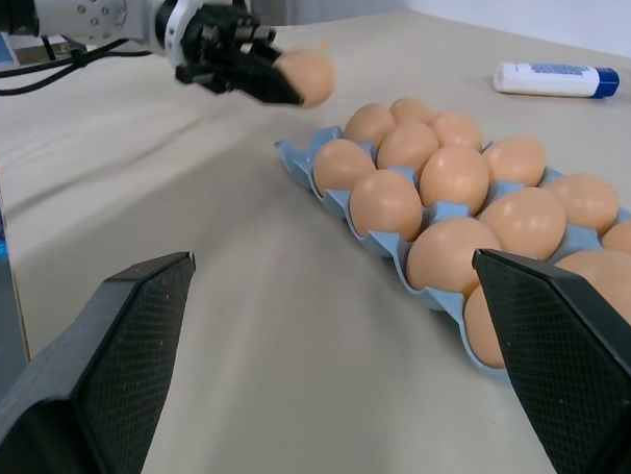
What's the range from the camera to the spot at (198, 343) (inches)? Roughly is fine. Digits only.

9

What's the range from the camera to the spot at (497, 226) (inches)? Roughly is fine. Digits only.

9

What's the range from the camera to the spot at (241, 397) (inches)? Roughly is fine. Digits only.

8

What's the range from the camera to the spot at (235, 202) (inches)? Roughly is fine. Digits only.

13

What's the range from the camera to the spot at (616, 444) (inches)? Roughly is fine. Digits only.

2

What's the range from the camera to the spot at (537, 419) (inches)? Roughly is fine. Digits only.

3

